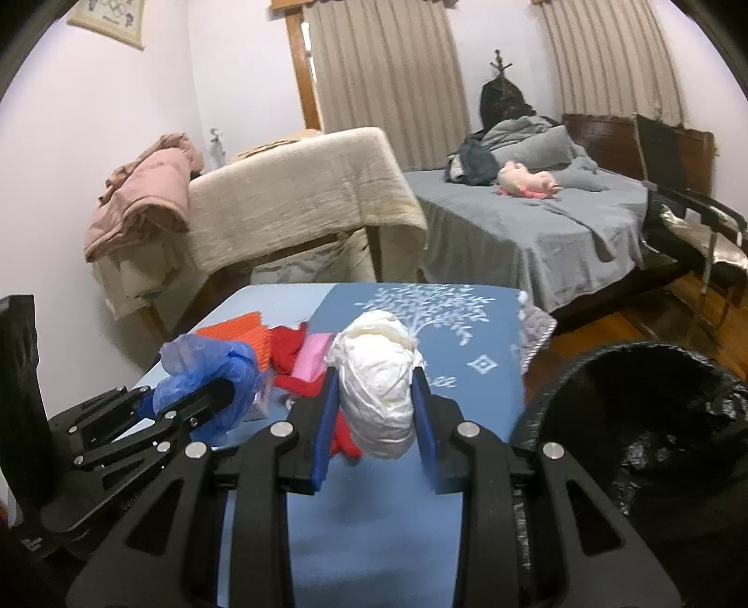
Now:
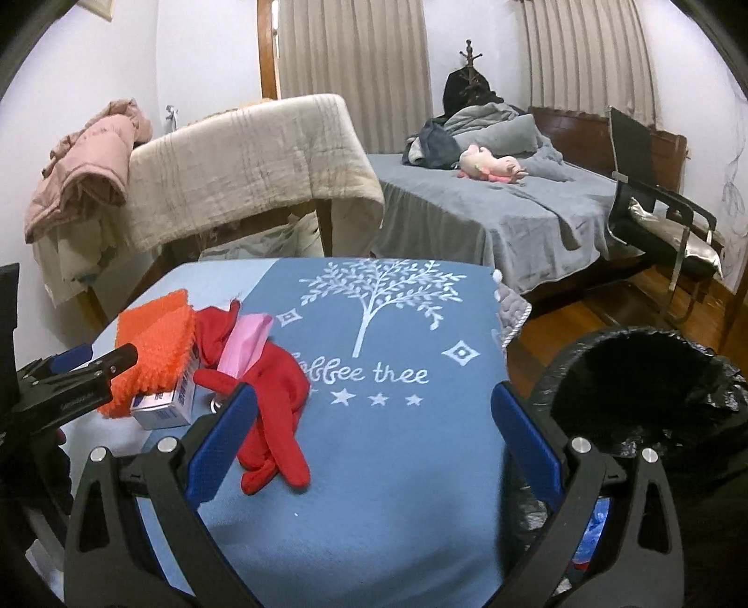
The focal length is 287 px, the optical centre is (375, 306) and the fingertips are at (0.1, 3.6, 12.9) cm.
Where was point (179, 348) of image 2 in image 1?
[260, 359]
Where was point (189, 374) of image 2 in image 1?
[268, 380]
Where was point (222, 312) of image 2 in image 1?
[292, 331]
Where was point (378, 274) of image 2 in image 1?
[421, 298]
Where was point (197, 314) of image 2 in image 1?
[271, 333]
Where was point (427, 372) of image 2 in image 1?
[455, 378]
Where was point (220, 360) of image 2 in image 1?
[294, 369]
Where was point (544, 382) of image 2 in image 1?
[546, 389]
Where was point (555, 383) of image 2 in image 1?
[554, 390]
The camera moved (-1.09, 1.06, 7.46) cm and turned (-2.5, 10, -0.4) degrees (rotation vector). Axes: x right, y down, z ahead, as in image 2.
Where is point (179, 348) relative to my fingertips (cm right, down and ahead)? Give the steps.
Same point in image 1: (260, 359)
Lens distortion: too large to triangulate
Depth by eye ≈ 21.0 cm
Right of the camera ≈ -17.4 cm
Down from the camera ≈ 3.7 cm
From the fingertips = (right, down, depth) − fingertips = (-17.4, 3.7, 21.0) − (0.1, 3.6, 12.9) = (-17.5, 0.1, 8.1) cm
If I closed now, would that point be between the fingertips? no
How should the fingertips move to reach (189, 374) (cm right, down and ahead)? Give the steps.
Same point in image 1: (268, 380)
Lens distortion: too large to triangulate
Depth by eye ≈ 22.3 cm
Right of the camera ≈ -17.5 cm
Down from the camera ≈ 6.4 cm
From the fingertips = (right, down, depth) − fingertips = (-17.5, 6.4, 22.3) − (0.1, 3.6, 12.9) = (-17.6, 2.8, 9.4) cm
If I closed now, would that point be between the fingertips? no
